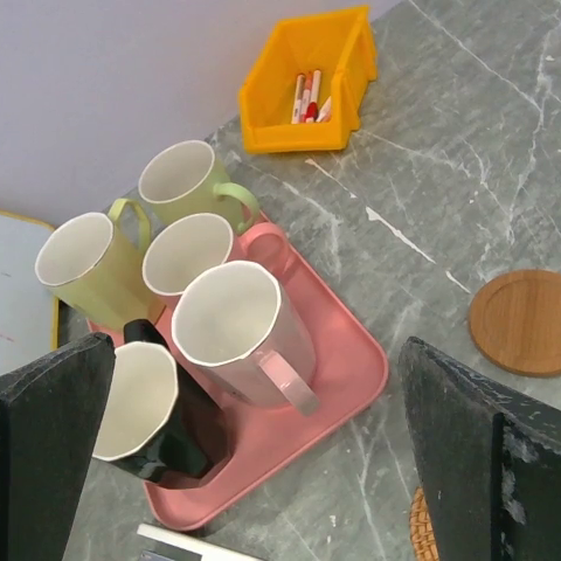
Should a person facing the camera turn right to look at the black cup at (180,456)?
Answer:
yes
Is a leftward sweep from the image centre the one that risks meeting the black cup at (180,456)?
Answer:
yes
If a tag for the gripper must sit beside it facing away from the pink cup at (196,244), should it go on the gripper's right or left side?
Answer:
right
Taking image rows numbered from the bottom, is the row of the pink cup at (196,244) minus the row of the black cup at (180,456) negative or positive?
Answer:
positive
